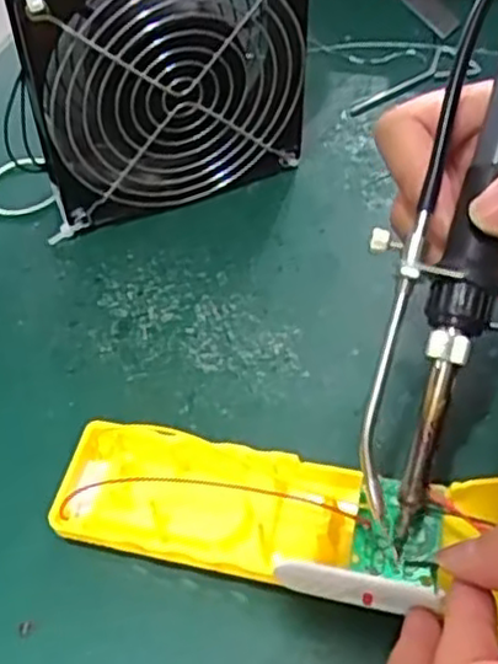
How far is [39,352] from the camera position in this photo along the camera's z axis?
1.094ft

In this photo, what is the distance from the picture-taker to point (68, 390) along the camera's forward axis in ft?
1.049

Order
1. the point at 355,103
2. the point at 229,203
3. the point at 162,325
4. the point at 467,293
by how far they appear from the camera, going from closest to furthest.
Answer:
the point at 467,293 → the point at 162,325 → the point at 229,203 → the point at 355,103

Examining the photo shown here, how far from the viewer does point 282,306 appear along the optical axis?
1.132ft

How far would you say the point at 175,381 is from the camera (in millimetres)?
323

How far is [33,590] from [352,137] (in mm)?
267

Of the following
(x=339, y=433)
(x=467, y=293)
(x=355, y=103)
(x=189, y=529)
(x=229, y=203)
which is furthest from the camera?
(x=355, y=103)

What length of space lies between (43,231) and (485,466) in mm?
219

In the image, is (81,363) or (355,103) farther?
(355,103)

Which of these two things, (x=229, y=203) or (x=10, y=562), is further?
(x=229, y=203)

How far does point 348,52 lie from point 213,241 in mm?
163

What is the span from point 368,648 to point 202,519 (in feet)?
0.216

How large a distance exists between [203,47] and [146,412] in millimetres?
150

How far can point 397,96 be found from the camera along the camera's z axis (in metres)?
0.432

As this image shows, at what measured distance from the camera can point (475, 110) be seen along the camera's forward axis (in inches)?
10.51

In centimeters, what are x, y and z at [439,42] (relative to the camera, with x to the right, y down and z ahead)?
(10.7, -16.4, 45.5)

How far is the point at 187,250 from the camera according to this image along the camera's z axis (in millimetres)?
366

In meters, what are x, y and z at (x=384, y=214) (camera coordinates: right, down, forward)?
(0.063, -0.055, 0.380)

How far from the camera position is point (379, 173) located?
39.4cm

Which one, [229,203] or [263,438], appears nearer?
[263,438]

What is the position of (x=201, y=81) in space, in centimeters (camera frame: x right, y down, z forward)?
(-2.0, -10.6, 33.5)

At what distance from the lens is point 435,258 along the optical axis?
10.28 inches
